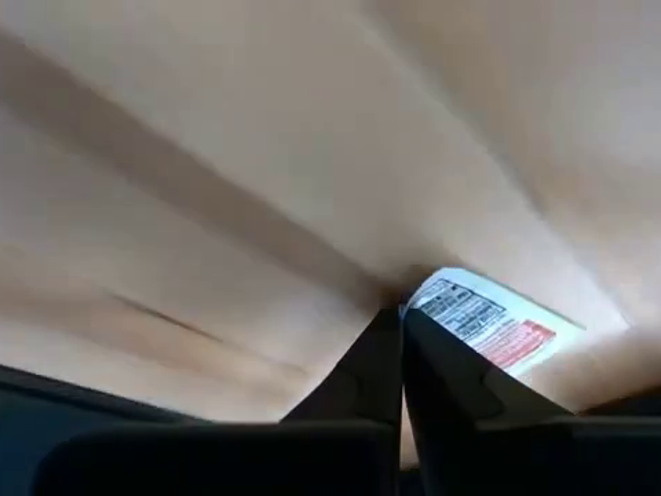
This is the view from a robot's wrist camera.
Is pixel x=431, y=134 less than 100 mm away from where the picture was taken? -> yes
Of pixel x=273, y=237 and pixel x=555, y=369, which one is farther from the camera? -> pixel x=555, y=369
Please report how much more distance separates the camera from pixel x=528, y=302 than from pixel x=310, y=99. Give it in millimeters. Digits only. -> 41
